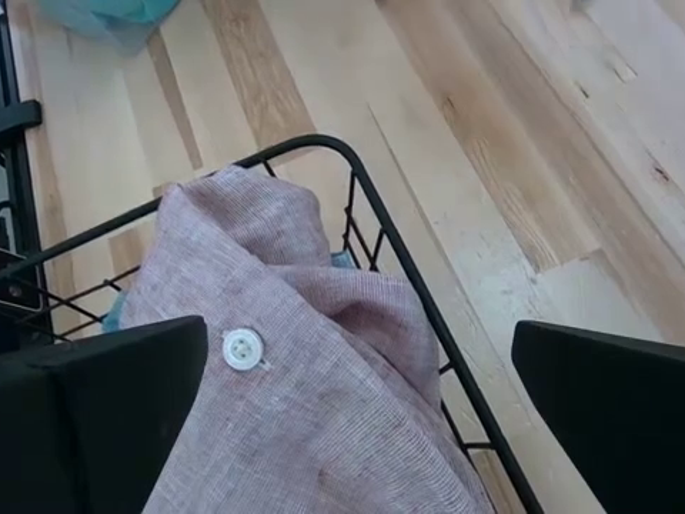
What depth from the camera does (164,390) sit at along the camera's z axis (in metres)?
0.088

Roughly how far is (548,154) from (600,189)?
0.130 feet

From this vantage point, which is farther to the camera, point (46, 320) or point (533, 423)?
point (46, 320)

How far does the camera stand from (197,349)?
0.105m

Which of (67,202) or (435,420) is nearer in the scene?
(435,420)

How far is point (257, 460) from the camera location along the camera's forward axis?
0.481 feet

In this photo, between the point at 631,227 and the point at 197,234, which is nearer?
the point at 197,234

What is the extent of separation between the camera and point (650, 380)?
7.5 cm

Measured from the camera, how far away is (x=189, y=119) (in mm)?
377

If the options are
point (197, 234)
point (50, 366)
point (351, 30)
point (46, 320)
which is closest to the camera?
point (50, 366)

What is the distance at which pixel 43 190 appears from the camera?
36.8 cm

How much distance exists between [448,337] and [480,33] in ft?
0.955

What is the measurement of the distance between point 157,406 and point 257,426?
0.065m

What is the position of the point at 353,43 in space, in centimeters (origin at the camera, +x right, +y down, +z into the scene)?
(0.8, -17.5, 38.1)

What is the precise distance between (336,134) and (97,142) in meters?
0.203

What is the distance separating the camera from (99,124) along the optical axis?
385 millimetres

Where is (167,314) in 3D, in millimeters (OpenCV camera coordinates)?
(-62, 21, 161)

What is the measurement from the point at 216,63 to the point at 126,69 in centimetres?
8.6

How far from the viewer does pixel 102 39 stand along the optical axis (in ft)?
1.382

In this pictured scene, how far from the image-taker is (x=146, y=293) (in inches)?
6.71

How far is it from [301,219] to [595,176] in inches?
8.88

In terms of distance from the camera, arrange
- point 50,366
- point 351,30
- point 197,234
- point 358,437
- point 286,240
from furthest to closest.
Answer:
point 351,30
point 286,240
point 197,234
point 358,437
point 50,366

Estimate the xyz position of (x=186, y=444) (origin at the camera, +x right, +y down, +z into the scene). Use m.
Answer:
(-0.052, 0.063, 0.151)
